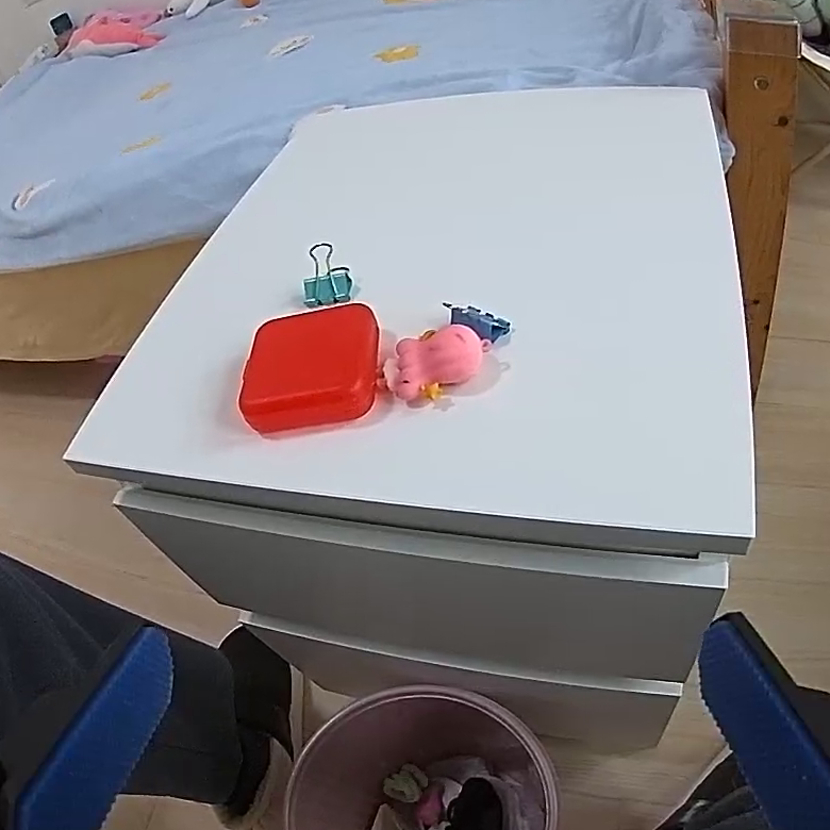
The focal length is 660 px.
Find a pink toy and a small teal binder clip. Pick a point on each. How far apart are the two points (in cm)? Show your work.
Pink toy: pixel (444, 357), depth ≈ 28.0 cm
Small teal binder clip: pixel (332, 284), depth ≈ 34.8 cm
Difference in the image plane ≈ 7.7 cm
Depth difference = 34.8 − 28.0 = 6.8 cm
Total distance = √(difference in the image plane² + depth difference²) = √(7.7² + 6.8²) = 10.3 cm
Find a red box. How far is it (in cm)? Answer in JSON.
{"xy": [314, 366], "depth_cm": 29.2}
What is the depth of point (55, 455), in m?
1.097
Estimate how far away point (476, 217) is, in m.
0.370
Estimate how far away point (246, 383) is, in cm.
29.7
